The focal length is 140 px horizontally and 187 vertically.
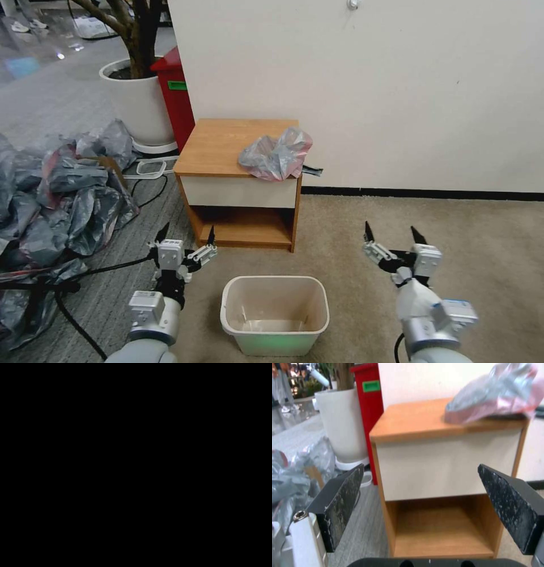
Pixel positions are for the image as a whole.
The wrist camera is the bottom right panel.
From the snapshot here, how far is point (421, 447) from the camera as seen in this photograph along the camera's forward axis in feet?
1.151

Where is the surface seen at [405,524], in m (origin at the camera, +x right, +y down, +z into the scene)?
(-0.007, 0.201, 0.616)

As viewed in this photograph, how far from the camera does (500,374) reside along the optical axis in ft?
0.982

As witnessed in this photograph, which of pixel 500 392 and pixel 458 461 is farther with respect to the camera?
pixel 458 461

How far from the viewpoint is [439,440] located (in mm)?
343

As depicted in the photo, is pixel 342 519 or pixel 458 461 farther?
pixel 458 461

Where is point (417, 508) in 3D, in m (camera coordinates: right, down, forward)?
(0.048, 0.163, 0.678)

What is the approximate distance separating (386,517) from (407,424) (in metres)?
0.231

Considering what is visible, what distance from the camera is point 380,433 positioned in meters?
0.343

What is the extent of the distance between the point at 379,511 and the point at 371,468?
0.252m

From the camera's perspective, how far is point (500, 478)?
92mm

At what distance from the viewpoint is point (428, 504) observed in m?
0.687

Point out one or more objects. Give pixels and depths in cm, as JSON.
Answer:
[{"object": "bag", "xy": [495, 392], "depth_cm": 26.8}]

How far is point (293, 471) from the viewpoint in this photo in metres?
0.648

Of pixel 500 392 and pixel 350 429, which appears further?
pixel 350 429

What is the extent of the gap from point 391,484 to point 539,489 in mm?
911

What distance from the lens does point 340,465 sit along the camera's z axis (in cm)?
103.2

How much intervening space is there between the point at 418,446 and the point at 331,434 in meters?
0.823
